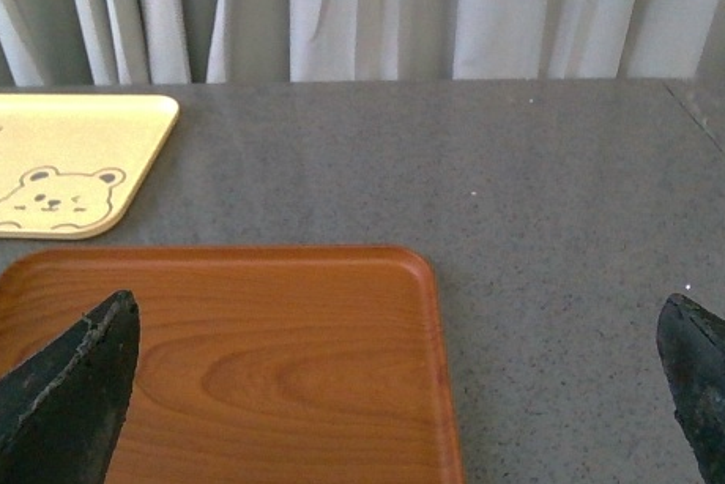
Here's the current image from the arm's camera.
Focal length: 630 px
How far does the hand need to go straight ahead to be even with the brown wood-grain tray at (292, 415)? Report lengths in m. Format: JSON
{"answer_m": 0.160}
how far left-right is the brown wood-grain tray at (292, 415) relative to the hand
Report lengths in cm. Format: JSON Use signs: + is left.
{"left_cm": 4.0}
